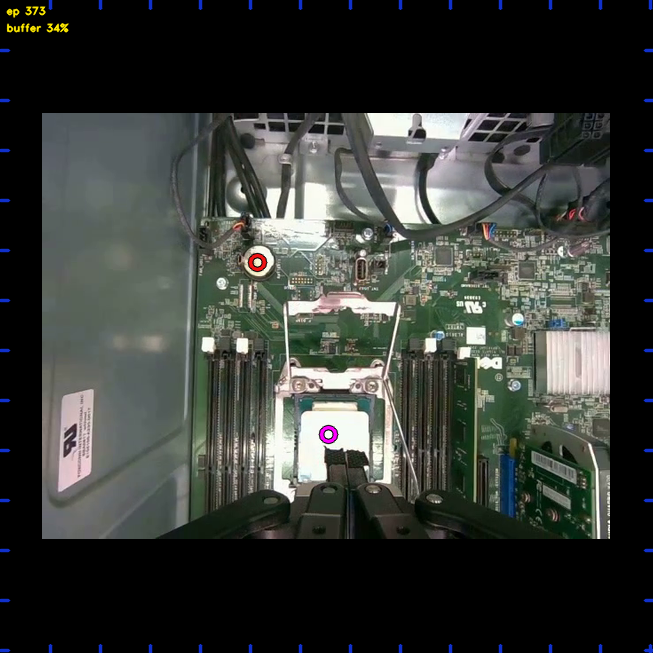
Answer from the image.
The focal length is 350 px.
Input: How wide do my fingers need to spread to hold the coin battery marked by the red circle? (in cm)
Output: Roughly 2.3 centimeters.
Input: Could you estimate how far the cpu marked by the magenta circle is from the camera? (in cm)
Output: Roughly 22.1 centimeters.
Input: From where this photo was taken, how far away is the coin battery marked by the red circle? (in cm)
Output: Roughly 22.7 centimeters.
